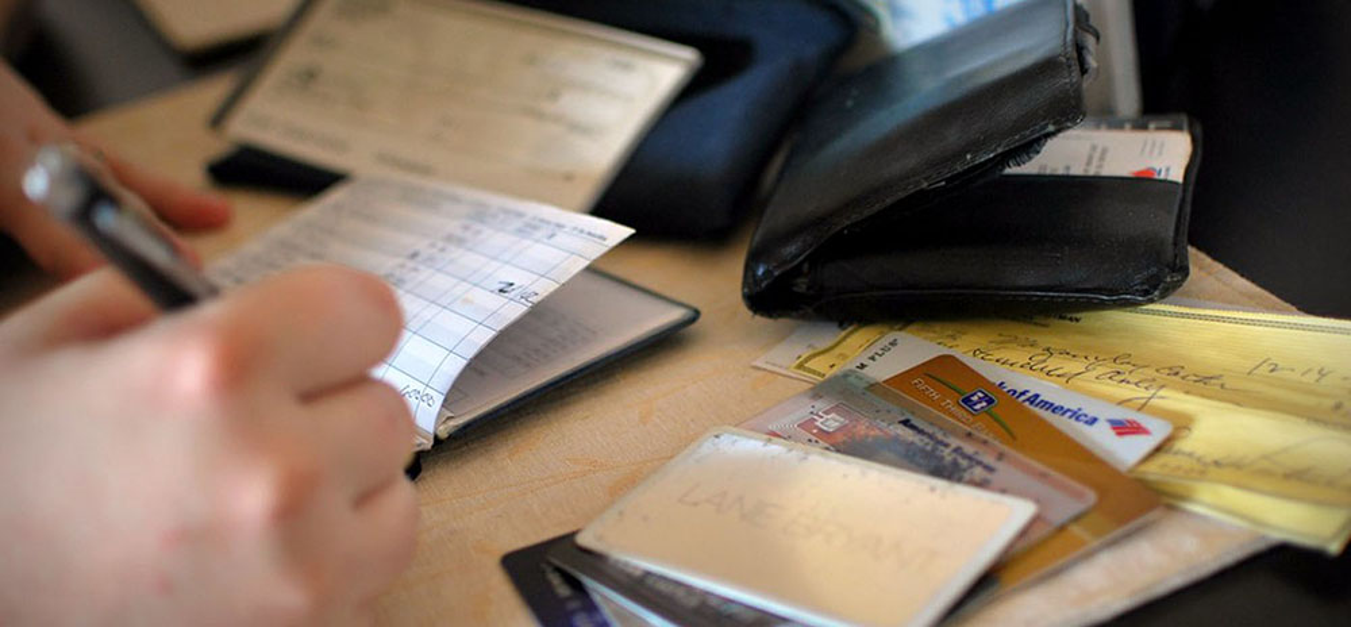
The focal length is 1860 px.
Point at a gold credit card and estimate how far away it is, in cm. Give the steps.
Position in the image: (1032, 439)
Edge pixels: (916, 366), (1113, 534)
Apparent span = sqrt((1113 - 916)**2 + (534 - 366)**2) = 259 px
Physical span ~ 6.2 cm
Depth = focal length * physical span / apparent span = 1860 * 6.2 / 259 = 44.5 cm
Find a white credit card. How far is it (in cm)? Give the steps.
Position in the image: (1038, 395)
Edge pixels: (870, 346), (1162, 441)
Apparent span = sqrt((1162 - 870)**2 + (441 - 346)**2) = 307 px
Physical span ~ 7.4 cm
Depth = focal length * physical span / apparent span = 1860 * 7.4 / 307 = 44.8 cm
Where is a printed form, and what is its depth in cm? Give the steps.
Position in the image: (432, 268)
Edge pixels: (222, 260), (623, 239)
Apparent span = sqrt((623 - 222)**2 + (260 - 239)**2) = 402 px
Physical span ~ 11.6 cm
Depth = focal length * physical span / apparent span = 1860 * 11.6 / 402 = 53.7 cm
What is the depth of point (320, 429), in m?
0.380
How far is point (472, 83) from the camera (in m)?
0.682
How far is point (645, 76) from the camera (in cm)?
63.7
